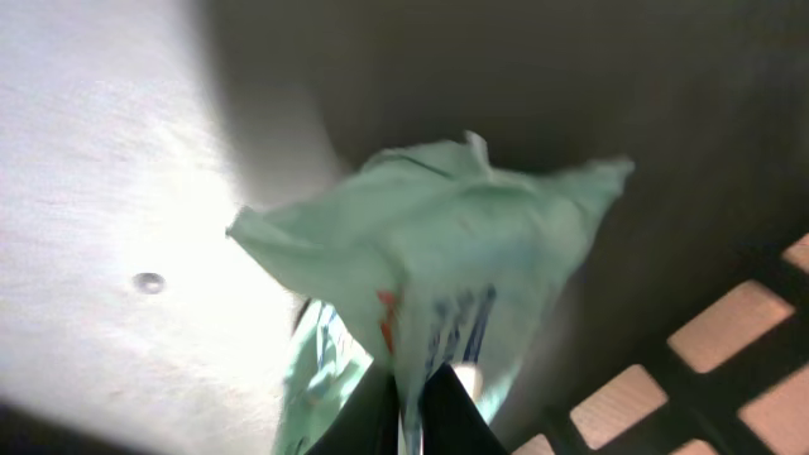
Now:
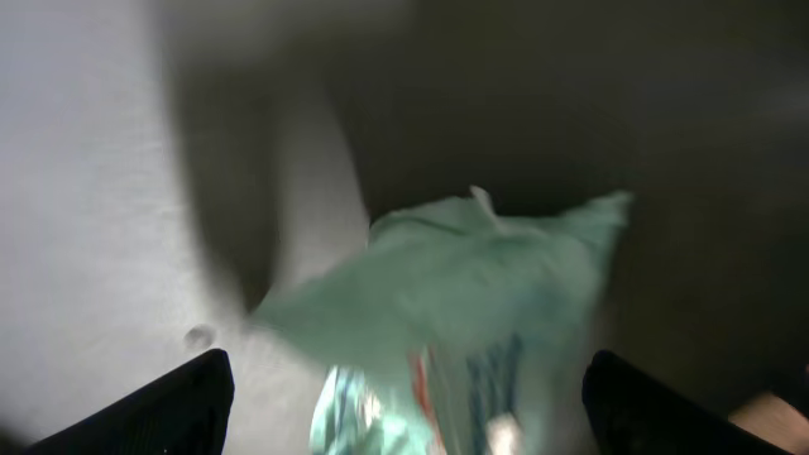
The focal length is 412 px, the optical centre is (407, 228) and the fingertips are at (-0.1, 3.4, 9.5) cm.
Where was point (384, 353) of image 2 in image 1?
[352, 286]
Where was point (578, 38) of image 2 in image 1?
out of view
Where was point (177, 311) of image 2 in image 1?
[125, 252]
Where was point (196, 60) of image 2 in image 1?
out of view
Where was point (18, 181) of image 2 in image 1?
out of view
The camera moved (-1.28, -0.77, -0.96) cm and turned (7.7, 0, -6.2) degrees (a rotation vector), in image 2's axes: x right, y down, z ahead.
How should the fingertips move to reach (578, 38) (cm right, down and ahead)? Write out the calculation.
Match in image 1: out of view, so can't triangulate
Depth ≈ 8.6 cm
Right of the camera = (x − centre x) × depth ÷ focal length = (578 − 407) × 8.6 ÷ 412 = 3.6 cm
Down from the camera = (y − centre y) × depth ÷ focal length = (38 − 228) × 8.6 ÷ 412 = -4.0 cm
Offset = (right, down, depth) − fingertips = (3.6, -4.0, 8.6) − (-0.1, 3.4, 9.5) = (3.7, -7.4, -0.9) cm
Is that point where the fingertips would close? no
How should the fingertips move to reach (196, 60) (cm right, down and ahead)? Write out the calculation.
Match in image 1: out of view, so can't triangulate
Depth ≈ 8.1 cm
Right of the camera = (x − centre x) × depth ÷ focal length = (196 − 407) × 8.1 ÷ 412 = -4.1 cm
Down from the camera = (y − centre y) × depth ÷ focal length = (60 − 228) × 8.1 ÷ 412 = -3.3 cm
Offset = (right, down, depth) − fingertips = (-4.1, -3.3, 8.1) − (-0.1, 3.4, 9.5) = (-4.0, -6.7, -1.4) cm
Is that point where the fingertips would close? no
